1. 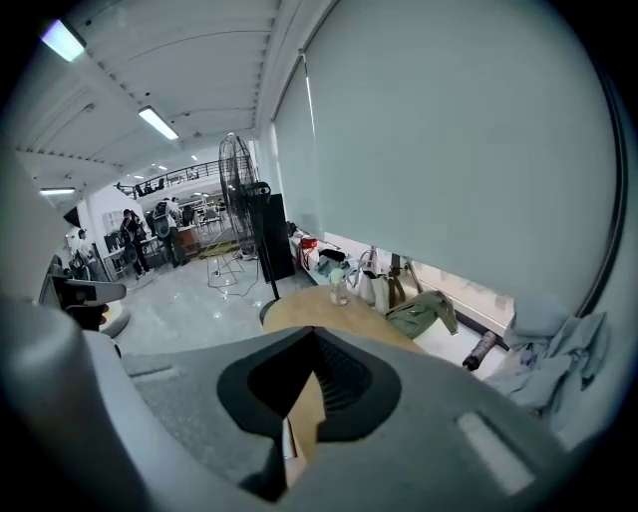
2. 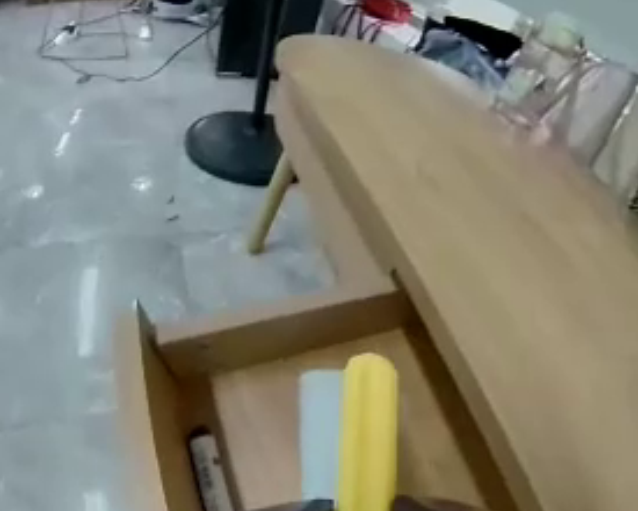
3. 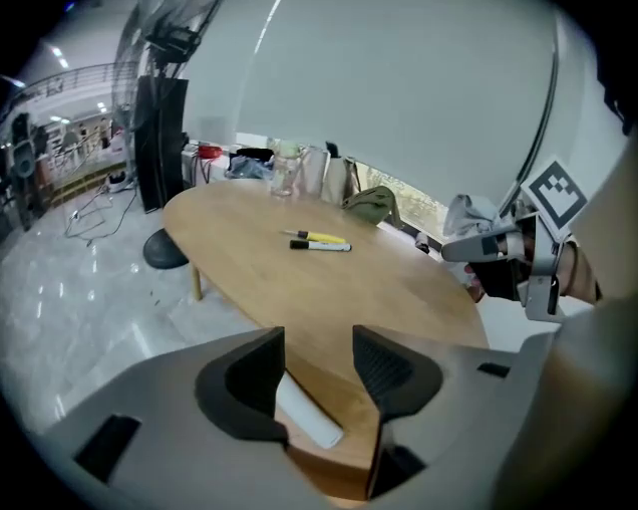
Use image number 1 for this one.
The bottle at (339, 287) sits 2.3 feet from the camera.
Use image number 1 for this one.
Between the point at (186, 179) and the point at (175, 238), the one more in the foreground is the point at (175, 238).
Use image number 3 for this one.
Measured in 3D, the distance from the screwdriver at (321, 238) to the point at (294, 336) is 0.7 feet.
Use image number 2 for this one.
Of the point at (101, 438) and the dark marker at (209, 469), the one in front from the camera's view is the dark marker at (209, 469).
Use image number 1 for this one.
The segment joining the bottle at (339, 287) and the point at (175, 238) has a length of 13.2 feet.
